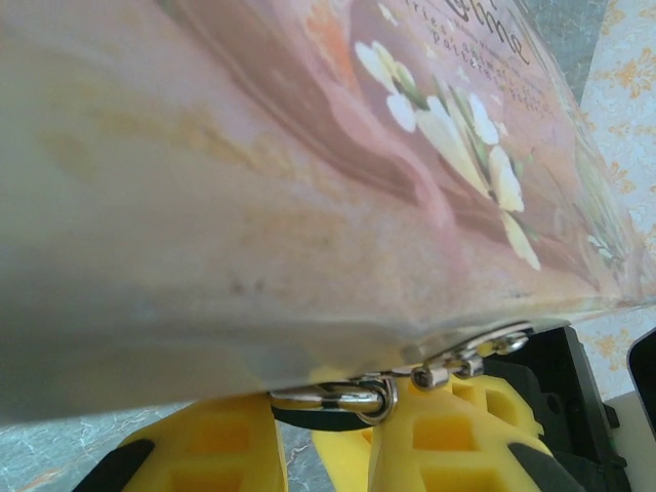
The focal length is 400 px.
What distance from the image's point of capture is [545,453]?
60 millimetres

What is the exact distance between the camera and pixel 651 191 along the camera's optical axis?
19.80 inches

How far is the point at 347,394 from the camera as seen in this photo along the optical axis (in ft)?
0.23

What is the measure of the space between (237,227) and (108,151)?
0.045 feet

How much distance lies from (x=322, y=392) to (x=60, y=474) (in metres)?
0.19

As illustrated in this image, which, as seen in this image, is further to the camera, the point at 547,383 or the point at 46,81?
the point at 547,383

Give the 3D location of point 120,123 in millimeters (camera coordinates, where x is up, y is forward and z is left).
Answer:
(11, 36, 18)

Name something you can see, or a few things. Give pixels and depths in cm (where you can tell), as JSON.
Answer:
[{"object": "box", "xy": [308, 154]}, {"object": "metal shackle", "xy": [354, 400], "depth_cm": 7.0}]

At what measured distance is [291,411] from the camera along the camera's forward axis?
74 millimetres

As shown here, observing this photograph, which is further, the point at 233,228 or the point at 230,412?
the point at 230,412

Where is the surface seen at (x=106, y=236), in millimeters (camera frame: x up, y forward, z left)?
(1, 35, 19)

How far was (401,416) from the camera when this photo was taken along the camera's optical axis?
2.82 inches

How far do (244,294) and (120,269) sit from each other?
0.48 inches

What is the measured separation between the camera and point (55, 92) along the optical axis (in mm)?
35

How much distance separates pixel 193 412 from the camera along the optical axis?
0.238ft

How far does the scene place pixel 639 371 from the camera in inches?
4.65

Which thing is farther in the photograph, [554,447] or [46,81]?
[554,447]

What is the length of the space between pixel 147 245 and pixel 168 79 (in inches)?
0.67
